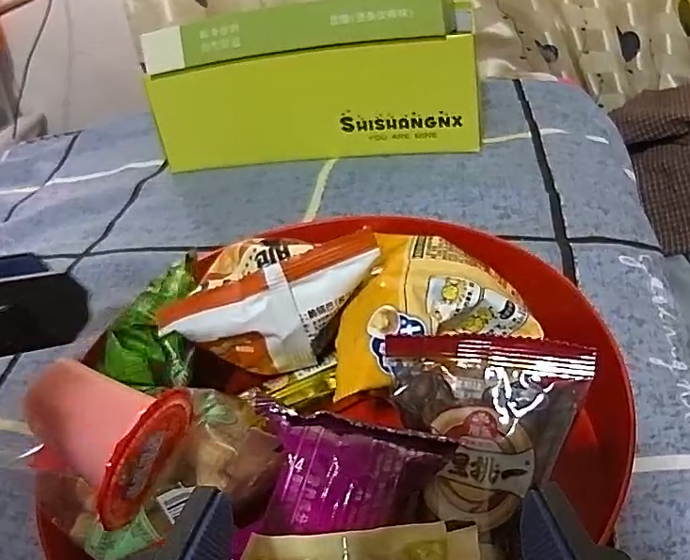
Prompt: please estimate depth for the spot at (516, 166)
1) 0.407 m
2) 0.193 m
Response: 1

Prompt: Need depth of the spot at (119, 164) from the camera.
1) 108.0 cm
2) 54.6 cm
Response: 2

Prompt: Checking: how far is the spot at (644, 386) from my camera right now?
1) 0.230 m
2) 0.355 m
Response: 1

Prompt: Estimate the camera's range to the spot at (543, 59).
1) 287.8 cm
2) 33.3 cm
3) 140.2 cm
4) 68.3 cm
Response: 4

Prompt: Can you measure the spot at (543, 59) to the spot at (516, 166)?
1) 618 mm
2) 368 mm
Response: 2

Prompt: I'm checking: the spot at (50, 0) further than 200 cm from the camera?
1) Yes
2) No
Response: 2

